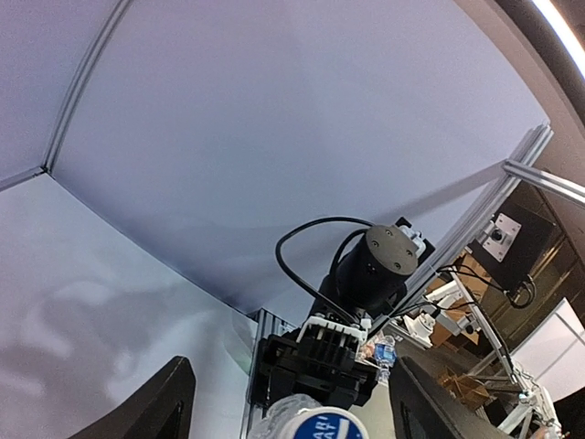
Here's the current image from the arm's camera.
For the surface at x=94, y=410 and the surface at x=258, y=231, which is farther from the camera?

The surface at x=258, y=231.

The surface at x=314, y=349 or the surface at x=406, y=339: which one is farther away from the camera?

The surface at x=406, y=339.

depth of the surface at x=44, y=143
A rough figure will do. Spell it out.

Sixty-three centimetres.

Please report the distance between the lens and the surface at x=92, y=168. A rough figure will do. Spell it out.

Seventy centimetres.

